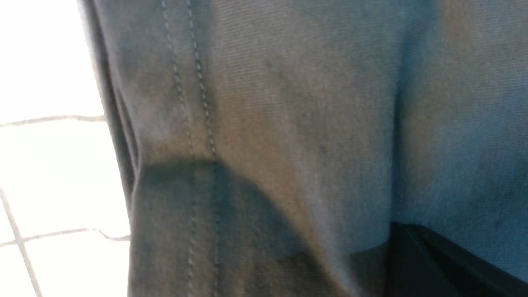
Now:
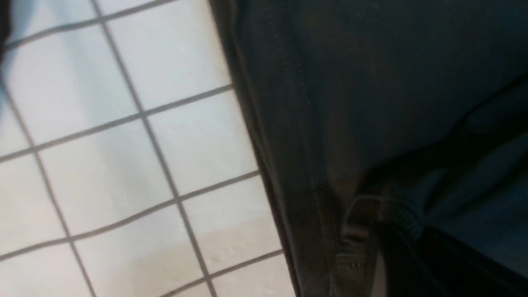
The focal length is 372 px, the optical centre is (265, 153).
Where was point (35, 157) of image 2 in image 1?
out of view
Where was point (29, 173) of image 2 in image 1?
out of view
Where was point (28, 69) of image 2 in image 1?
out of view
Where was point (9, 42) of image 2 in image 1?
out of view
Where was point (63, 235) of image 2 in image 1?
out of view
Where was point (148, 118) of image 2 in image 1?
out of view
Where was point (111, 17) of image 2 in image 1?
out of view
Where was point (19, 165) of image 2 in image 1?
out of view
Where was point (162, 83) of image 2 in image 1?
out of view
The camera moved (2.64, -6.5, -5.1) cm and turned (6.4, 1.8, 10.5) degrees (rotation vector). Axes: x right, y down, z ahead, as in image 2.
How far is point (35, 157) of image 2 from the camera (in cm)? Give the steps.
Same point in image 1: out of view, so can't triangulate
Estimated depth ≈ 14.6 cm
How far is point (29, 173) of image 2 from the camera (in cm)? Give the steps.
Same point in image 1: out of view, so can't triangulate
Estimated depth ≈ 14.6 cm
